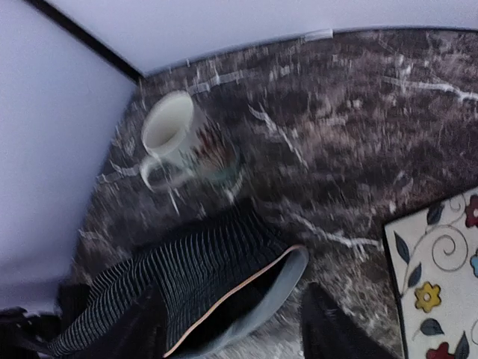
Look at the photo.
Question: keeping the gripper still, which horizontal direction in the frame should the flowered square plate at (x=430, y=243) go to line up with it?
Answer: left

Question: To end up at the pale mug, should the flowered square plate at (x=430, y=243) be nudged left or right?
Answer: left

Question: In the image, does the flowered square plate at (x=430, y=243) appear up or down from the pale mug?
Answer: down

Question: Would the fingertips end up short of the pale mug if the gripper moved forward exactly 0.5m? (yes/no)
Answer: no

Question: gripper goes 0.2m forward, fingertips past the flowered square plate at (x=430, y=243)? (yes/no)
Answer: yes

